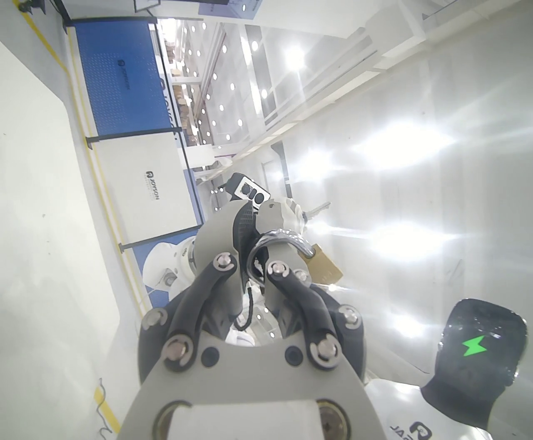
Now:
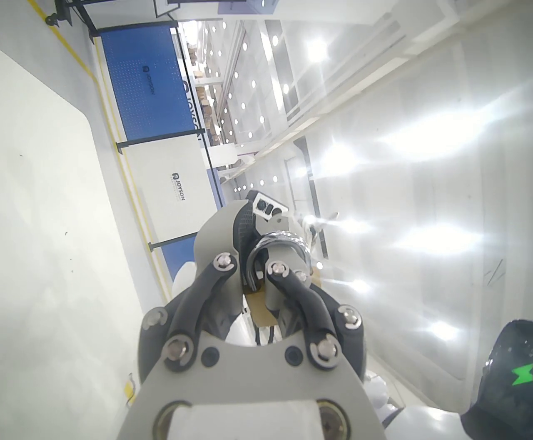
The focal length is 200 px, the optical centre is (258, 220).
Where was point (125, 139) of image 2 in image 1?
[95, 134]
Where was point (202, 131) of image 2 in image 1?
[179, 129]
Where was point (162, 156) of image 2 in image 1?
[135, 154]
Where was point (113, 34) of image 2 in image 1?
[88, 25]
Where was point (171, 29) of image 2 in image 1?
[150, 25]
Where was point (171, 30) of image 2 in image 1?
[150, 26]
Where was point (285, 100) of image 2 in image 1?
[263, 105]
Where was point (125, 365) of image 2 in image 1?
[97, 361]
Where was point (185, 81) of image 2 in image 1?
[162, 79]
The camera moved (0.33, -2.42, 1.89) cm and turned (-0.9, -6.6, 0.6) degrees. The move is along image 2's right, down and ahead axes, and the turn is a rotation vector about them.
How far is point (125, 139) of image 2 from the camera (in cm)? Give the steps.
In image 1: (95, 134)
Lens distortion: too large to triangulate
Estimated depth ≈ 256.8 cm
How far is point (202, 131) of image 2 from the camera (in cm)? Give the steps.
In image 1: (179, 129)
Lens distortion: small
With the camera's turn undone = (179, 129) rotated by (0.9, 6.6, -0.6) degrees = (203, 129)
Shift in y = 129 − 131 = -2 px, too small to triangulate
Estimated depth ≈ 280.8 cm
